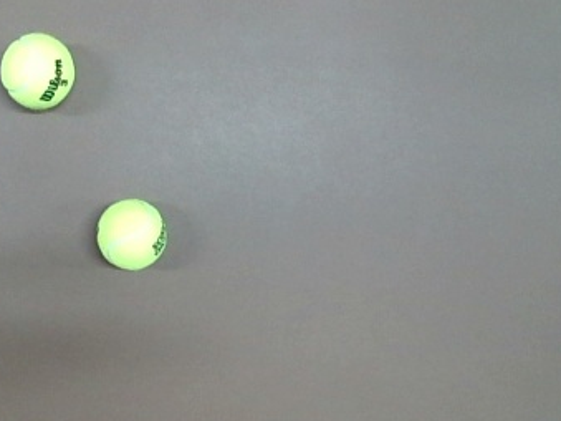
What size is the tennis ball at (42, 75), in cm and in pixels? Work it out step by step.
Physical span ≈ 6.5 cm
Opposite edges: (11, 44), (64, 97)
Span in the image = √((64 - 11)² + (97 - 44)²) = 75 px
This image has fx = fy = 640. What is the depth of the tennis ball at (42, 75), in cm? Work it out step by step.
Depth = focal length · physical span / span in the image = 640 · 6.5 / 75 = 55.5 cm
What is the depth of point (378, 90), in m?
0.665
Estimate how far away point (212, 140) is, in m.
0.655
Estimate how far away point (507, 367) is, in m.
0.705
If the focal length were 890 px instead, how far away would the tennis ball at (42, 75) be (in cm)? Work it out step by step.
Depth = focal length · physical span / span in the image = 890 · 6.5 / 75 = 77.1 cm
